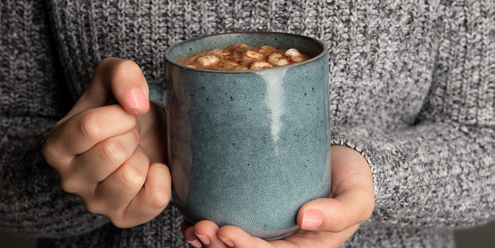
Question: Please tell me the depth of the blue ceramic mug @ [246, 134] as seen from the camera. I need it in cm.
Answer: Its depth is about 26.3 centimetres.

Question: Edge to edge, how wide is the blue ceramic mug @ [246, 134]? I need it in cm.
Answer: Something like 8.4 centimetres.

